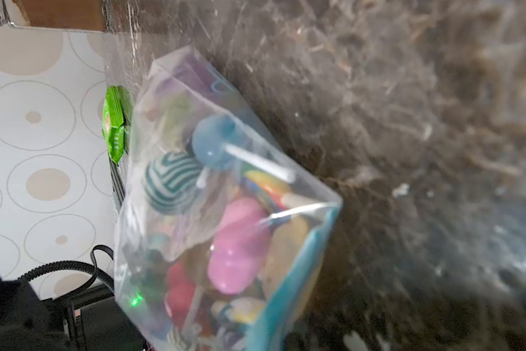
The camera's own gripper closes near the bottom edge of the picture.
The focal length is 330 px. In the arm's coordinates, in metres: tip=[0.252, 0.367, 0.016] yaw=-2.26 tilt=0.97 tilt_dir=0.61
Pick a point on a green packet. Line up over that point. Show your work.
Green packet: at (115, 122)
Spot straight below the gripper: (307, 347)
Offset right in the picture ≈ -0.354 m
Offset up in the picture ≈ 0.025 m
Picture right, in the arm's axes = (cos(yaw), sin(yaw)) = (cos(-2.26), sin(-2.26)) = (-0.636, -0.772)
Picture up, in the arm's axes = (-sin(yaw), cos(yaw)) = (0.772, -0.636)
Move = offset right × picture right + offset up × picture up = -0.354 × (-0.636, -0.772) + 0.025 × (0.772, -0.636) = (0.244, 0.257) m
Goal = tip + move = (0.252, 0.367) + (0.244, 0.257) = (0.496, 0.624) m
Length of the move = √(0.244² + 0.257²) = 0.354 m
Lined up before moving (within 0.02 m)? 0.354 ≥ 0.02, so no
